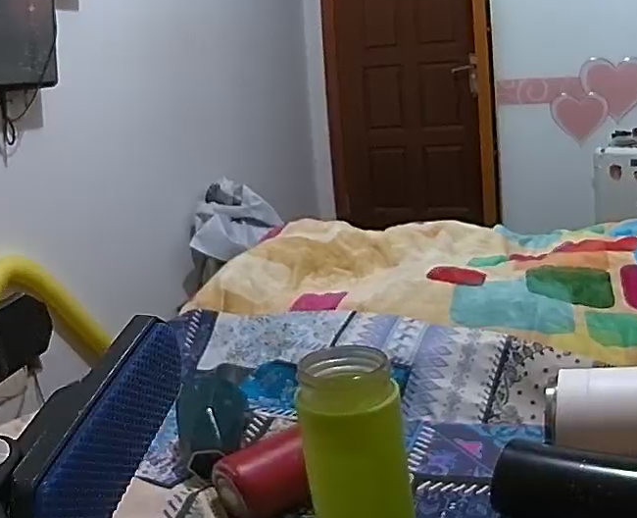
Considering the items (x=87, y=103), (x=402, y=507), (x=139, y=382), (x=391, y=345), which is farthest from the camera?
(x=87, y=103)

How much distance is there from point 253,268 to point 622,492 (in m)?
0.85

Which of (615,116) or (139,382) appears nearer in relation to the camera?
(139,382)

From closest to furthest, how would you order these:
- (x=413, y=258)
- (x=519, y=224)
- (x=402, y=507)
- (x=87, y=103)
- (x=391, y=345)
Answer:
(x=402, y=507), (x=391, y=345), (x=413, y=258), (x=87, y=103), (x=519, y=224)

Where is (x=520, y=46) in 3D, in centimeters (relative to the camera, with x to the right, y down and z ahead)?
(77.8, -81.9, 216.1)

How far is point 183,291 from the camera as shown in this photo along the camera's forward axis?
2.20 m

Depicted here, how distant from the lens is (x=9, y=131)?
4.680 ft

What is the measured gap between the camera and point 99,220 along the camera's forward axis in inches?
70.21

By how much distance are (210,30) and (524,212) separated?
4.808 feet

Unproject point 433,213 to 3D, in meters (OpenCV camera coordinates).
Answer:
(0.596, -0.234, 3.109)

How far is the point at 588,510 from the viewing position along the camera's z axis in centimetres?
37.7

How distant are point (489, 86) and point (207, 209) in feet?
3.86

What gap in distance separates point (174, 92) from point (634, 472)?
79.99 inches

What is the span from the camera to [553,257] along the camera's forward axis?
3.423 ft

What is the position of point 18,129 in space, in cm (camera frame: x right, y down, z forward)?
(-81.6, -30.6, 145.8)

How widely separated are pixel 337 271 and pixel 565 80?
1.52 meters

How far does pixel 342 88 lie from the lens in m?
3.13

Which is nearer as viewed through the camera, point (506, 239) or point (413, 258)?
point (413, 258)

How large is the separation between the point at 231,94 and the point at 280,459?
2190mm

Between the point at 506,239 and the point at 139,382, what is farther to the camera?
the point at 506,239

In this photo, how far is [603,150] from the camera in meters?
1.85

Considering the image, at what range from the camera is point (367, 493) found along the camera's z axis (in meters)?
0.34

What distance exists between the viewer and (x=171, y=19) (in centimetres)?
204.8
